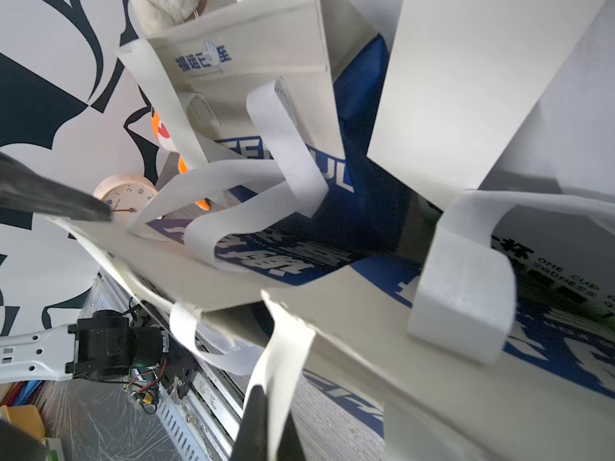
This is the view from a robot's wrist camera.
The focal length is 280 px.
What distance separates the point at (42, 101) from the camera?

Approx. 466mm.

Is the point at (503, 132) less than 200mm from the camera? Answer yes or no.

Yes.

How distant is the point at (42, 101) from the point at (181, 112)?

Approx. 477mm.

